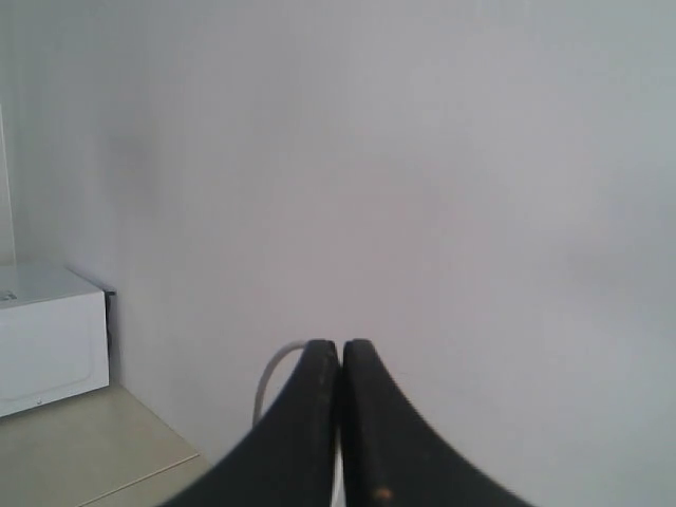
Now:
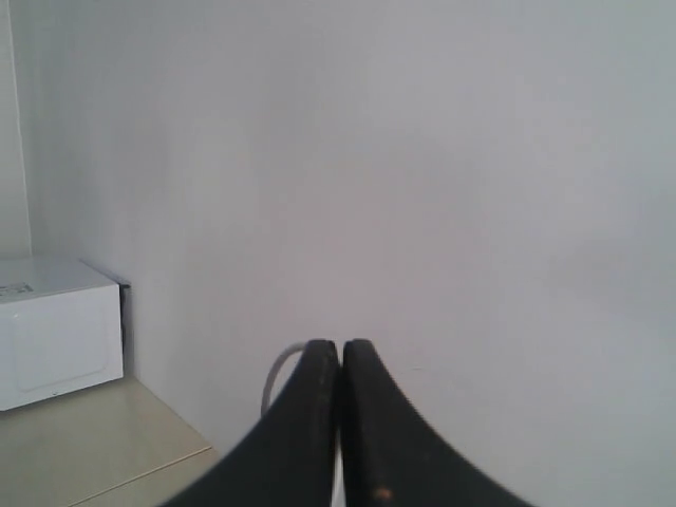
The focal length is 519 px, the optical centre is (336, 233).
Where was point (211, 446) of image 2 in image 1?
[200, 453]
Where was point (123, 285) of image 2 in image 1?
[108, 292]
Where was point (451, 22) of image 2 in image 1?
[436, 28]
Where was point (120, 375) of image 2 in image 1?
[106, 383]
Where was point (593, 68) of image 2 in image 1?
[575, 73]
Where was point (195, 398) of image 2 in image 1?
[183, 405]
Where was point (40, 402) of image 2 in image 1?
[25, 412]
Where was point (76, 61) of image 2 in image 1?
[60, 67]
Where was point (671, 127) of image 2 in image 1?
[651, 131]
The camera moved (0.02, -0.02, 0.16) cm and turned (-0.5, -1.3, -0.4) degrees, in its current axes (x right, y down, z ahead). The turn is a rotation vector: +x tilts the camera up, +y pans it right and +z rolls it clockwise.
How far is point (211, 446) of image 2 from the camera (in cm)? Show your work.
In image 1: (200, 453)
Lens distortion: small
Without the rotation = (200, 453) rotated by (0.5, 1.3, 0.4) degrees = (211, 446)
Parallax in x = 211 − 211 = 0 px, too small to triangulate
Depth ≈ 106.1 cm
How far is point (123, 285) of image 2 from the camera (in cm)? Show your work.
In image 1: (108, 292)
Lens distortion: small
Without the rotation = (108, 292) rotated by (0.5, 1.3, 0.4) degrees = (122, 285)
Parallax in x = 122 − 123 = -1 px, too small to triangulate
Depth ≈ 130.1 cm
